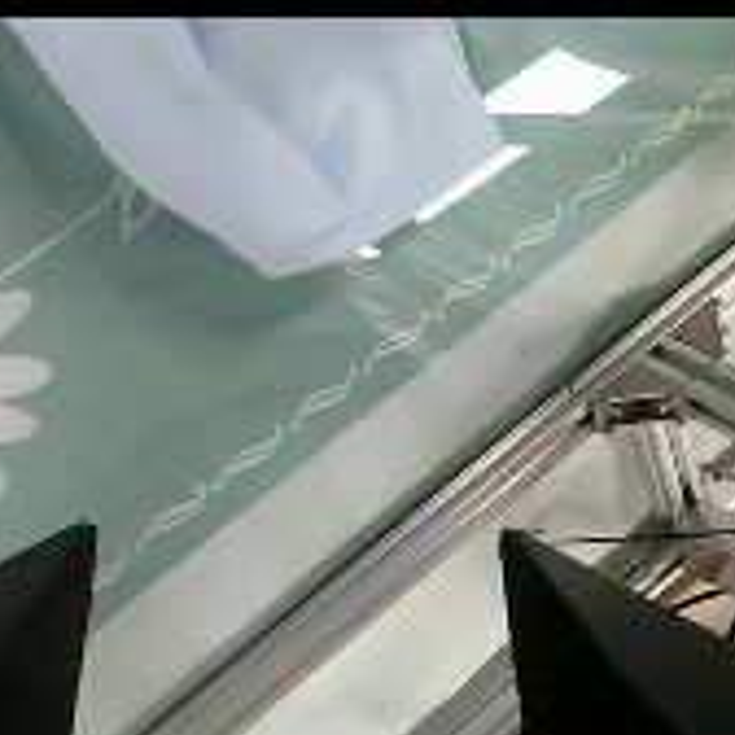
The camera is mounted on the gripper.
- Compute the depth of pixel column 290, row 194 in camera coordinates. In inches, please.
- Maybe 13.8 in.
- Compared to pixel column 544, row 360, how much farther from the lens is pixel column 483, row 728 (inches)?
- Just about 2.8 in.
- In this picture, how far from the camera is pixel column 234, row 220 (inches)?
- Looks like 13.5 in.
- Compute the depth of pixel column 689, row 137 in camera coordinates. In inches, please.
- I'd estimate 17.8 in.
